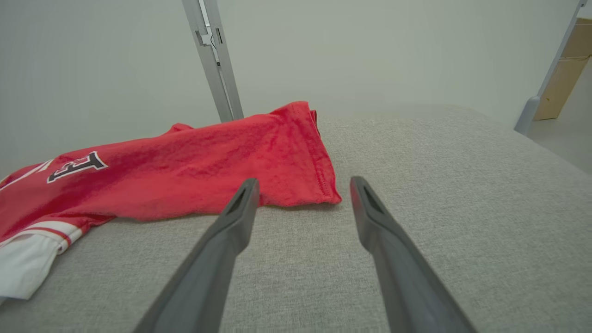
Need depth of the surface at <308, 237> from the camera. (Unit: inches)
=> Approximately 7.8 inches
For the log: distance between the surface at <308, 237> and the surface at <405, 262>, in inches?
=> Approximately 5.4 inches
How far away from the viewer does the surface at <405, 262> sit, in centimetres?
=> Approximately 6.6 centimetres
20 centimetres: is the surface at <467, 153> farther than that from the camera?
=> Yes
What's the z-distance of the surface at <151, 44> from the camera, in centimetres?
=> Approximately 59.0 centimetres
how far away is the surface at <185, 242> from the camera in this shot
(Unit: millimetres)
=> Approximately 202 millimetres
